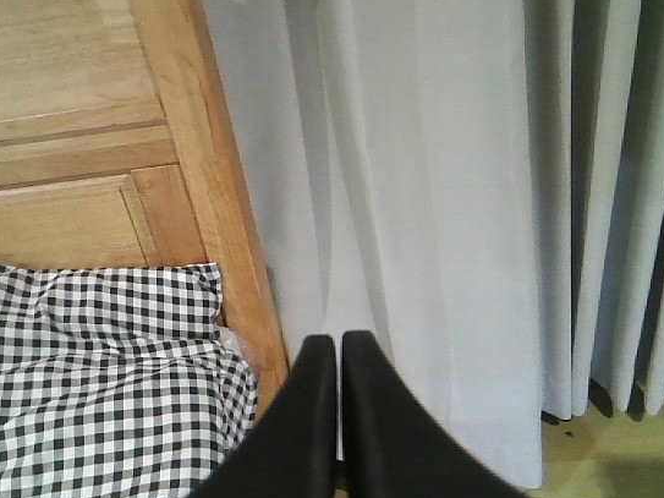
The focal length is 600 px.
1. Estimate the distance from the camera to the spot at pixel <574, 376>. Give it in centimeters.
~117.9cm
2. From the camera, how far is the spot at pixel <498, 234>? Give it in centimeters.
~89.0cm
3. Tell me the distance from the viewpoint to the spot at pixel <165, 156>. Give it in centimeters.
~75.5cm
